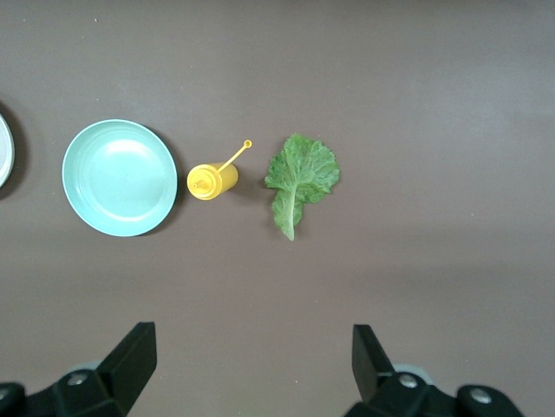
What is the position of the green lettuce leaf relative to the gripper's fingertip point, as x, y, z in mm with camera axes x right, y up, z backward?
[51, 121, -397]

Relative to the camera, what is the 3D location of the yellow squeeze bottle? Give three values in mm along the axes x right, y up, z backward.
[-90, 38, -433]

